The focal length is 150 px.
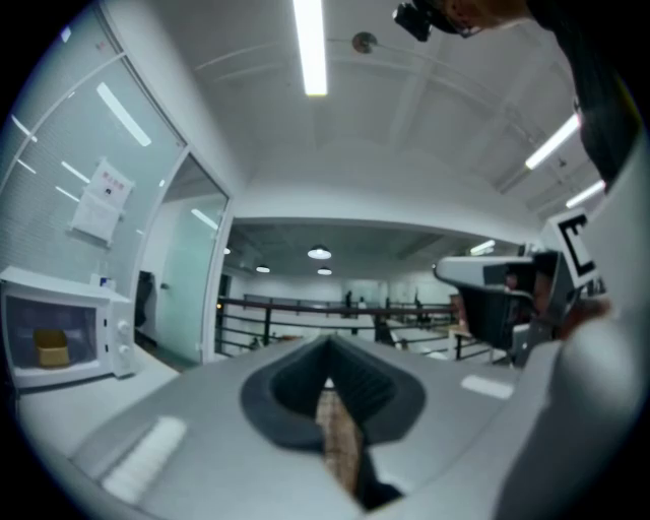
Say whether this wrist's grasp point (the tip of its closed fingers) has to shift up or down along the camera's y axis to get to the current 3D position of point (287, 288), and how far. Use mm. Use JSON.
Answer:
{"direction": "down", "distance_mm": 1224}

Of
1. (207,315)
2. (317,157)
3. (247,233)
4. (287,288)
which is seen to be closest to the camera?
(207,315)

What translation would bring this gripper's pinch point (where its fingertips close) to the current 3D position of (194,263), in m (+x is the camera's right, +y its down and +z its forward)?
(-1.544, -0.019, 1.346)

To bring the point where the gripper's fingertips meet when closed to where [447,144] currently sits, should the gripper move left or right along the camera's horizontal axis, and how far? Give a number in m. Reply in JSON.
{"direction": "right", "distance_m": 2.168}

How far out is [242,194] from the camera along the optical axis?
208.5 centimetres

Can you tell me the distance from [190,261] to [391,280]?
6.978 metres

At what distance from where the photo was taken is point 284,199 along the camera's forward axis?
2.040m

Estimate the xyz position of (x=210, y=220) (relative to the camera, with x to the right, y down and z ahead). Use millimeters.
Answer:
(-1463, -503, 1632)

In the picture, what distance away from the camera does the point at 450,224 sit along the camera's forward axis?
6.435 ft

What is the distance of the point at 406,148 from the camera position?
2267mm

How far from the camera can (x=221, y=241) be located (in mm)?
1761

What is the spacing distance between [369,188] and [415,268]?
20.037 ft

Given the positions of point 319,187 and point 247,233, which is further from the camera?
point 247,233

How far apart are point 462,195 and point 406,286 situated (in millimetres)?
5185

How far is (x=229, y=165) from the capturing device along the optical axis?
165.8cm

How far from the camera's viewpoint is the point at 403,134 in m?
1.952

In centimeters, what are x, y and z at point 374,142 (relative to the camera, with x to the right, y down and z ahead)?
(82.9, -206.4, 222.3)

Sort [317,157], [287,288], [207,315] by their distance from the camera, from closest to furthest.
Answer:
[207,315]
[317,157]
[287,288]

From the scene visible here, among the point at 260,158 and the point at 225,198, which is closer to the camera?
the point at 225,198

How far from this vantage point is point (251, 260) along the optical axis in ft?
16.306

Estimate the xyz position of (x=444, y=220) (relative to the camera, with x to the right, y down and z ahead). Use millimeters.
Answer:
(1803, -611, 1974)

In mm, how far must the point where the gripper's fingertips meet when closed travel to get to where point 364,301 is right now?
6885

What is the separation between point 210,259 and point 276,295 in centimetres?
527.0

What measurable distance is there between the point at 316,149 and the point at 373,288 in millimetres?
5857

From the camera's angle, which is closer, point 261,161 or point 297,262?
point 261,161

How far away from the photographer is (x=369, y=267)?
6.837 meters

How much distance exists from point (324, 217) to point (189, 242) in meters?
1.648
